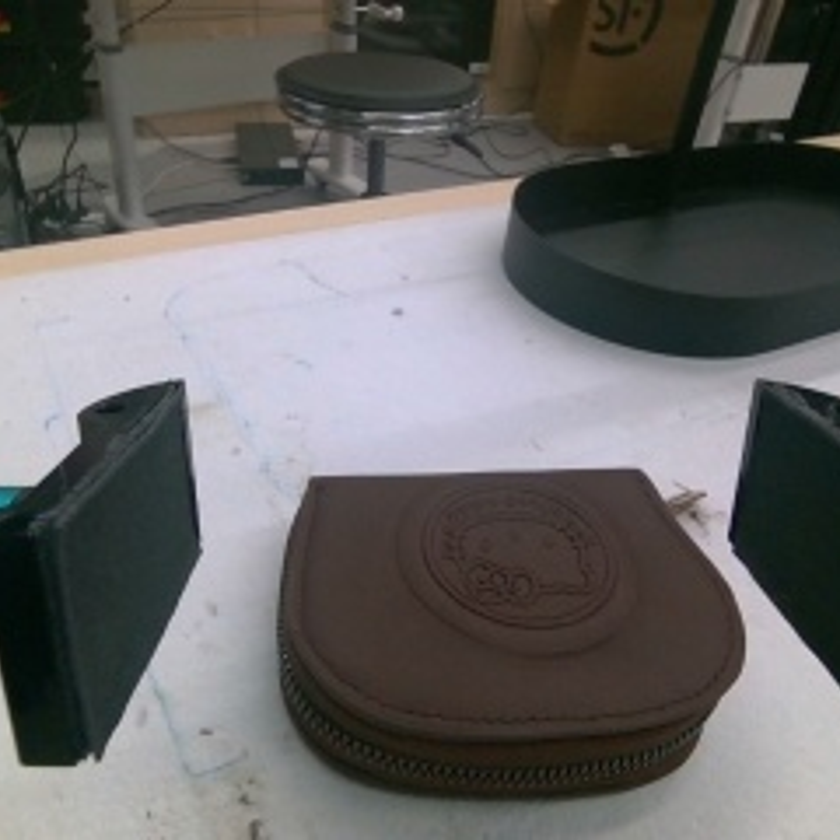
5 cm: is the small brown pouch wider than that? True or false?
True
